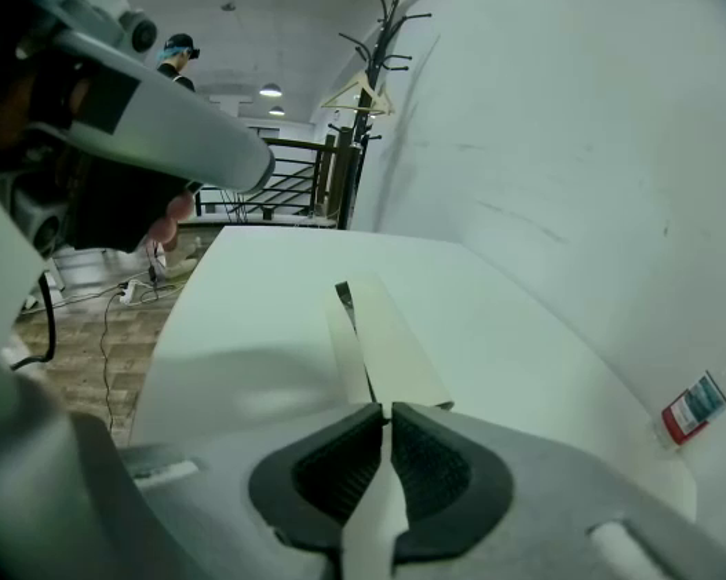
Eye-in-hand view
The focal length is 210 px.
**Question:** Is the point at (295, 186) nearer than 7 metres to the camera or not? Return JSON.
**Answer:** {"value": true}

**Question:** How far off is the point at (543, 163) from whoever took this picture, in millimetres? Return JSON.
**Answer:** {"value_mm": 340}

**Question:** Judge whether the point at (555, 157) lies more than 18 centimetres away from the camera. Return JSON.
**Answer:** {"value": true}

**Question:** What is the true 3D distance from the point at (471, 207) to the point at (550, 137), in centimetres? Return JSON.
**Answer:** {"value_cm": 29.5}

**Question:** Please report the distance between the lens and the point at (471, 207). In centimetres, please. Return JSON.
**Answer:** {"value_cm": 56.5}

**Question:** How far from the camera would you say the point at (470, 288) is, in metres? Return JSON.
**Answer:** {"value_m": 0.356}

